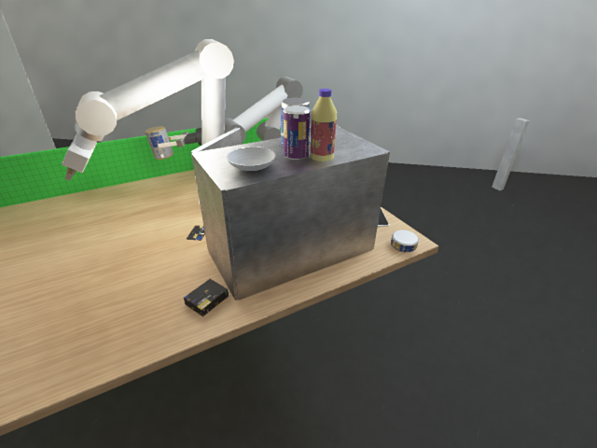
The spot at pixel (163, 335) appears at a camera distance of 33 inches.
The estimated depth of the bottle at (323, 128) from the camera is 33 inches.
Along the camera's viewing axis, the can at (296, 132) is 33 inches out.
When the spot at pixel (202, 235) and the bowl at (251, 158) are compared by camera distance, the farther is the spot at pixel (202, 235).
The depth of the box at (206, 297) is 35 inches.
The difference in camera distance, the spot at pixel (106, 146) minus the spot at pixel (315, 267), is 15 inches.
The bowl at (251, 158) lies at a distance from the bottle at (323, 128) of about 8 inches.
